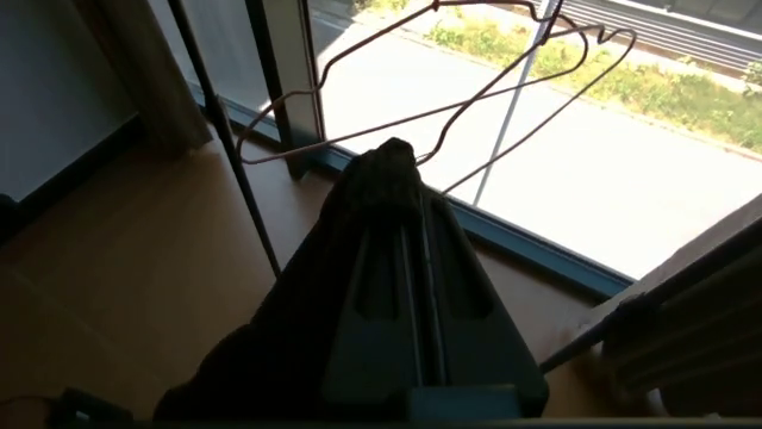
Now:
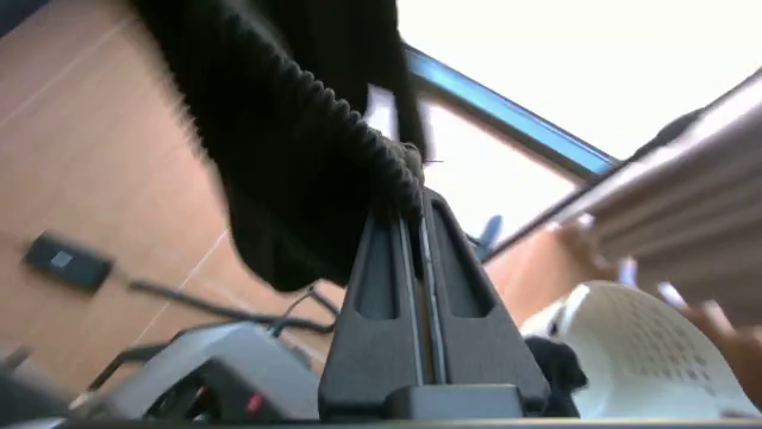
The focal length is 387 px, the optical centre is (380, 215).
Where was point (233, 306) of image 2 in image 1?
out of view
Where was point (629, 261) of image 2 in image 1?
[653, 392]
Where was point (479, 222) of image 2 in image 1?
hidden
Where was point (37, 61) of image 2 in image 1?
[83, 226]
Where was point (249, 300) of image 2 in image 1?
out of view
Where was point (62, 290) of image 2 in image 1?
out of view
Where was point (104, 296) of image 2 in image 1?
out of view
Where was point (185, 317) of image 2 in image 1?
out of view
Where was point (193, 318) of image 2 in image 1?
out of view
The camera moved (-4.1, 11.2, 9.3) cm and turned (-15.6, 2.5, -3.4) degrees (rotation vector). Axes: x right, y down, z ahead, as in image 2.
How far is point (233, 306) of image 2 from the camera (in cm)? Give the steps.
Match in image 1: out of view, so can't triangulate
Estimated depth ≈ 117.0 cm
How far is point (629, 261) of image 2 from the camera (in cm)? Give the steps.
Match in image 1: (653, 392)
Lens distortion: small
With the camera's turn undone = (653, 392) rotated by (15.6, -2.5, 3.4) degrees = (601, 286)
Disparity in x = 601 - 629 = -28 px
Pixels from centre = 601 - 380 = 221 px
Depth = (focal length × move right - pixels from centre × move ahead) / disparity = (387 × (-4.1) - 221 × 9.3) / (-28) = (-1586.7 - 2055.3) / (-28) = -3642 / (-28) = 130.1 cm
